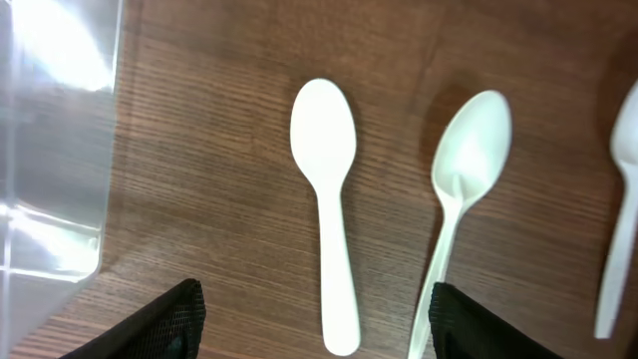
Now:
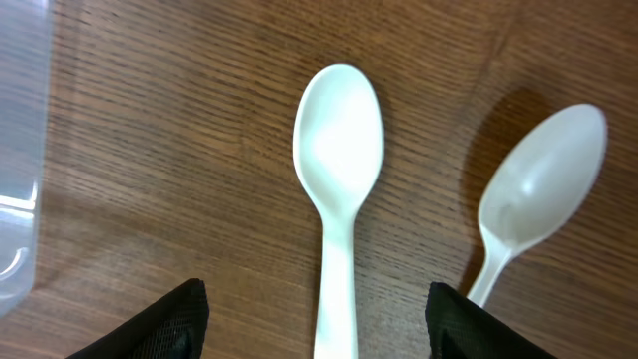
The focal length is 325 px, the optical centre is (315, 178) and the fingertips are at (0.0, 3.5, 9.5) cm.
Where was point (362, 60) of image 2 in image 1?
[334, 76]
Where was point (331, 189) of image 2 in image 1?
[321, 170]
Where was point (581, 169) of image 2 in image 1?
[497, 139]
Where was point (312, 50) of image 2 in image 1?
[298, 72]
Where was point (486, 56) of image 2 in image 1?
[421, 65]
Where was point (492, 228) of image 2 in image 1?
[445, 191]
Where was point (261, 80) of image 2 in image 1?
[263, 96]
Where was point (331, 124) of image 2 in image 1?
[316, 121]
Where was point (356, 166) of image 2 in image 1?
[337, 152]
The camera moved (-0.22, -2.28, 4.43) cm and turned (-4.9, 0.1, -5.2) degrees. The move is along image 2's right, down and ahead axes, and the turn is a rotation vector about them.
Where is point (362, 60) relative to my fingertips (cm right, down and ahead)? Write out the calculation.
In image 1: (334, 76)
Lens distortion: small
Without the rotation = (334, 76) rotated by (4.9, -0.1, 5.2) degrees = (345, 47)
Shift in x = 345 − 362 = -17 px
Pixels from centre = 345 − 315 = 30 px
Depth = (focal length × move right − pixels from centre × move ahead) / shift = (325 × (-0.22) − 30 × 4.43) / (-17) = (-71.5 − 132.9) / (-17) = -204.4 / (-17) = 12.0 cm
Right of the camera = (x − centre x) × depth / focal length = (362 − 315) × 12.0 / 325 = 1.7 cm
Down from the camera = (y − centre y) × depth / focal length = (60 − 178) × 12.0 / 325 = -4.4 cm
From the fingertips = (right, down, depth) − fingertips = (1.7, -4.4, 12.0) − (0.0, 3.5, 9.5) = (1.7, -7.9, 2.5) cm
Between the fingers? no
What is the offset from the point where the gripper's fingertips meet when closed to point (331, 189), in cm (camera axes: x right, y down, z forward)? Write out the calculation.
In image 1: (321, 170)
Lens distortion: small
Without the rotation = (321, 170) rotated by (4.9, -0.1, 5.2) degrees = (322, 143)
Shift in y = 143 − 189 = -46 px
Pixels from centre = 143 − 178 = -35 px
Depth = (focal length × move down − pixels from centre × move ahead) / shift = (325 × (-2.28) − (-35) × 4.43) / (-46) = (-741 − (-155.05)) / (-46) = -585.95 / (-46) = 12.7 cm
Right of the camera = (x − centre x) × depth / focal length = (331 − 315) × 12.7 / 325 = 0.6 cm
Down from the camera = (y − centre y) × depth / focal length = (189 − 178) × 12.7 / 325 = 0.4 cm
From the fingertips = (right, down, depth) − fingertips = (0.6, 0.4, 12.7) − (0.0, 3.5, 9.5) = (0.6, -3.1, 3.2) cm
Between the fingers? no
